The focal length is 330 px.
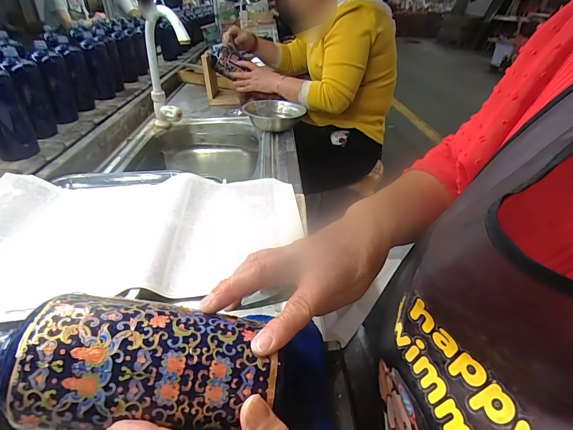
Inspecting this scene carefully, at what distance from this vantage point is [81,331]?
0.649ft

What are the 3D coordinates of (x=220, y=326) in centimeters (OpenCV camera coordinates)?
(-4.5, 7.6, 22.6)

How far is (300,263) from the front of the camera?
25.1 centimetres

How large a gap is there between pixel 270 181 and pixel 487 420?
491 mm

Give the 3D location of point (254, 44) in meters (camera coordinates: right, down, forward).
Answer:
(-0.116, -0.614, 1.203)

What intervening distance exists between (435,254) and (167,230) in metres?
0.38

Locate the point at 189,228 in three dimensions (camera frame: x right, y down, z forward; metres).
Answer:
(-0.147, 0.020, 0.506)

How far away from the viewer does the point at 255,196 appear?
23.02 inches

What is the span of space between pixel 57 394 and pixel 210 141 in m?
0.89

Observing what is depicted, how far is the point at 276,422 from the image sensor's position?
191 millimetres

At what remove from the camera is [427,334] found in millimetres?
216

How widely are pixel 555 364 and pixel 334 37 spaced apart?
0.95 metres

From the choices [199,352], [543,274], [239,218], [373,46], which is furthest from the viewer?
[373,46]

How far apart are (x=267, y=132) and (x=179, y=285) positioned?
0.53m

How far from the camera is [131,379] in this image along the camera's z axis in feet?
0.63

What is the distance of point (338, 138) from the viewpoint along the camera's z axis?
3.455ft

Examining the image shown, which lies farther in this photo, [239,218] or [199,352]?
[239,218]

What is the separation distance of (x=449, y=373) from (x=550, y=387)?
0.191ft

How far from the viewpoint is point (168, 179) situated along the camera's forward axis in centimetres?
62.7

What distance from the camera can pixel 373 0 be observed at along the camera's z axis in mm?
915

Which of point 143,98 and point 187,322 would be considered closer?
point 187,322

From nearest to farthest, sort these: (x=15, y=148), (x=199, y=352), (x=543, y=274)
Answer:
(x=543, y=274) → (x=199, y=352) → (x=15, y=148)
